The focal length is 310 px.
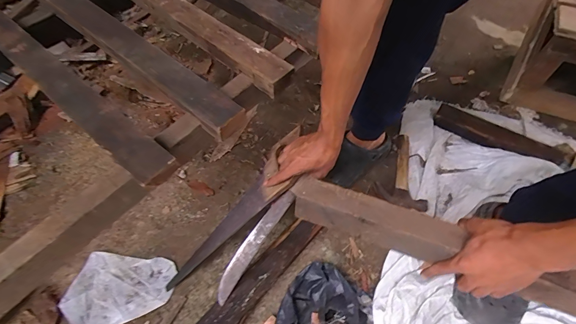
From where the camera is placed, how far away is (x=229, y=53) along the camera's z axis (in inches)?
22.85

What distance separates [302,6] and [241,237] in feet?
3.42

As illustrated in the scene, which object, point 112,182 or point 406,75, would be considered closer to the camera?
point 112,182

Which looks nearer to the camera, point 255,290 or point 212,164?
point 255,290

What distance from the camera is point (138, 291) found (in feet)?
2.10

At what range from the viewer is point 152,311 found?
2.037ft

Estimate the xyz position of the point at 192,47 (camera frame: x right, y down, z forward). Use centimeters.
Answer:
(-32.8, -39.4, 107.2)

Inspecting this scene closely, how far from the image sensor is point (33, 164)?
0.79m

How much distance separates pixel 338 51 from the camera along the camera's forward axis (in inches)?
15.83

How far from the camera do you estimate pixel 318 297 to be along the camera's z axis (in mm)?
603

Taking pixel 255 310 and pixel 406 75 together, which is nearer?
pixel 406 75

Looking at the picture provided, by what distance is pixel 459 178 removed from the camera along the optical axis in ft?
2.60

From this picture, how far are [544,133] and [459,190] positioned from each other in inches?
14.14

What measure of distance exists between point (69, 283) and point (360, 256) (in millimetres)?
619

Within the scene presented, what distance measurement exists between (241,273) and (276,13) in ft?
1.73

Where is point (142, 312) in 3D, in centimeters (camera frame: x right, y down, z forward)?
(-28.8, 29.8, 61.8)

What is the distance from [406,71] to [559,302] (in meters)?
0.40

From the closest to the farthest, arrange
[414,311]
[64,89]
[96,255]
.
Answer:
[64,89], [414,311], [96,255]

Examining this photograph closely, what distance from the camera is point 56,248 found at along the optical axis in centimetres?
42.8

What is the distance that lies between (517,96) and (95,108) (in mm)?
1098

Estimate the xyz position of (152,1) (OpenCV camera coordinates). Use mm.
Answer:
(-280, -331, 644)

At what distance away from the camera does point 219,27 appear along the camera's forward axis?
621 millimetres

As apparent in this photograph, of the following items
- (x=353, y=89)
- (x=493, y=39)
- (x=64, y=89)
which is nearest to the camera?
(x=353, y=89)
